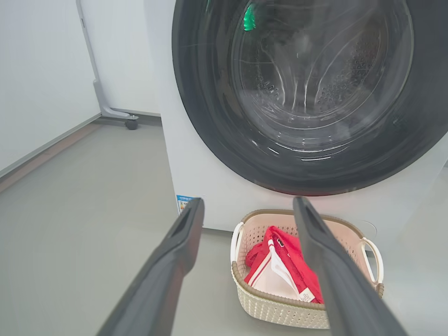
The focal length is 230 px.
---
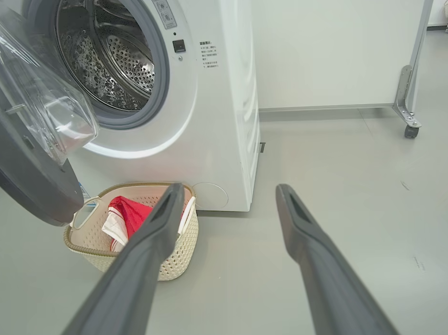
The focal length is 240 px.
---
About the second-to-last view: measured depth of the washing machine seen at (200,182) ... 58 centimetres
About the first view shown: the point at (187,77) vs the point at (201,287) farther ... the point at (201,287)
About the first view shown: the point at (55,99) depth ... 90 centimetres
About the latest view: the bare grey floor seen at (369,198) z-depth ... 66 centimetres
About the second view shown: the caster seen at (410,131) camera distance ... 86 centimetres
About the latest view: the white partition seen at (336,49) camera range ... 91 centimetres
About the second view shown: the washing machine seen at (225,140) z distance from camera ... 54 centimetres
